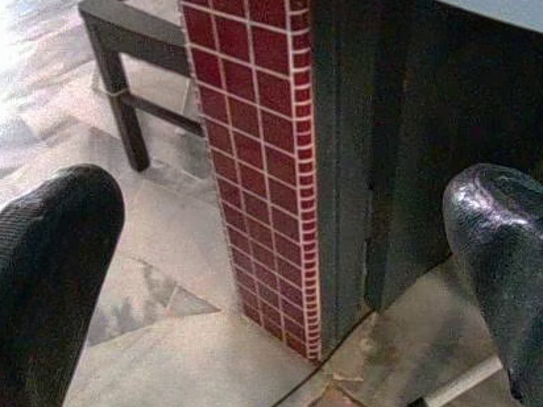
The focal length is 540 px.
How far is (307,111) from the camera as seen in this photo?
52.1 centimetres

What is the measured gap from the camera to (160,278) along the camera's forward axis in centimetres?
102.1

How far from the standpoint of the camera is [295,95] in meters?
0.506

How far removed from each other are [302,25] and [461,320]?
0.653 m

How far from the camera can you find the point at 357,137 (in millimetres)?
631

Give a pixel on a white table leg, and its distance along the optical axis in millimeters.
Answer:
(459, 386), 795 millimeters

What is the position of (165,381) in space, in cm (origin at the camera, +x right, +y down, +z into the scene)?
(-17.3, 28.9, 88.7)

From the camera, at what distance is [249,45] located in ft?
1.645

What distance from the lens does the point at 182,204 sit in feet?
3.780

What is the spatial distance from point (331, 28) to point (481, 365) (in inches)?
22.09

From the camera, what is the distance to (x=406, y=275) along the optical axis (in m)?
0.925

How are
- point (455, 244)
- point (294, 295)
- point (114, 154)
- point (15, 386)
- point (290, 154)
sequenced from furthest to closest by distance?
point (114, 154) > point (294, 295) > point (290, 154) > point (455, 244) > point (15, 386)

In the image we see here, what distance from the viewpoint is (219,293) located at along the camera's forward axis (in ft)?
3.252

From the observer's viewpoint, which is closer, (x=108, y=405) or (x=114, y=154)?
(x=108, y=405)

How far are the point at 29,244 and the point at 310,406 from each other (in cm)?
84.3

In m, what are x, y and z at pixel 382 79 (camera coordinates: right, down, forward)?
(0.125, -0.139, 0.597)

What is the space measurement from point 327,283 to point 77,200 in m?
0.707

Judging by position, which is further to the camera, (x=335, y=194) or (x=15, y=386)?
(x=335, y=194)
